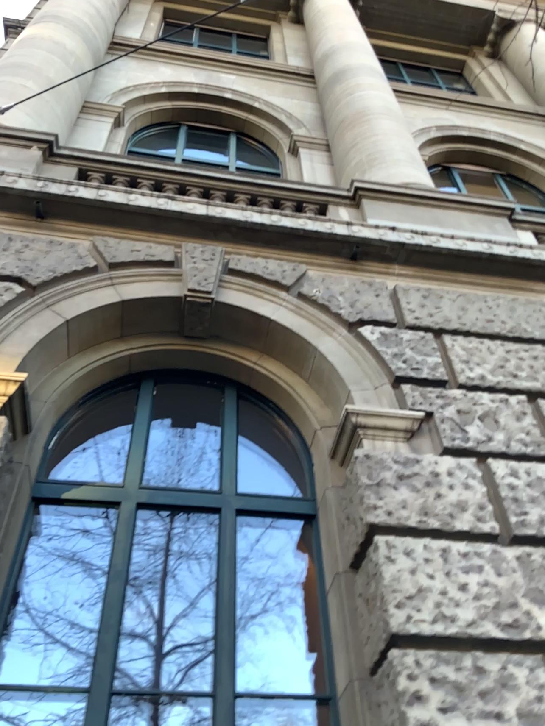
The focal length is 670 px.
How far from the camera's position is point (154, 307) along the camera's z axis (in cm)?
423

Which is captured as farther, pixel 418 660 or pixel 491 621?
pixel 491 621

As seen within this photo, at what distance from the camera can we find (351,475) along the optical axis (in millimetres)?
3388

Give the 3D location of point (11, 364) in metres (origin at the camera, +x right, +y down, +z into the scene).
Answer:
(-1.37, 0.01, 3.55)

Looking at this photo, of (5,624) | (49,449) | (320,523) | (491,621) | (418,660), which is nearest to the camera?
(418,660)

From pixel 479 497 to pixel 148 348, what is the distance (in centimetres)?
215

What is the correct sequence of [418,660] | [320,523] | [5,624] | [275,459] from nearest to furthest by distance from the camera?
[418,660], [5,624], [320,523], [275,459]

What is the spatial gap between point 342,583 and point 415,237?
2.55m

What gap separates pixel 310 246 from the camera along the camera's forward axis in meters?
4.71

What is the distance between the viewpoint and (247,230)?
466 cm

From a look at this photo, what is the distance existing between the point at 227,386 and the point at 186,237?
3.43 feet

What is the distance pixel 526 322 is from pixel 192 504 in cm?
245

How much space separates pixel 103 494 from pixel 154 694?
42.7 inches

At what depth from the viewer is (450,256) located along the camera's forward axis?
15.7ft

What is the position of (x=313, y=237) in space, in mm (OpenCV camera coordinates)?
(291, -891, 4730)

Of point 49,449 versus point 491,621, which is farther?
point 49,449

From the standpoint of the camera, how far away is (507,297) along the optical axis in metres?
4.60

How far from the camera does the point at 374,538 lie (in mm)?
3015

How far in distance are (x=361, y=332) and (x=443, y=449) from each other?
952 millimetres

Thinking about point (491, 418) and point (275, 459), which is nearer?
point (491, 418)

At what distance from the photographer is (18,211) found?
14.5 ft

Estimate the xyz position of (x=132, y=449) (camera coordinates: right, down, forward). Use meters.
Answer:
(-0.80, 0.49, 3.83)

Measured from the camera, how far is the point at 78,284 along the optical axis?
3.99 meters
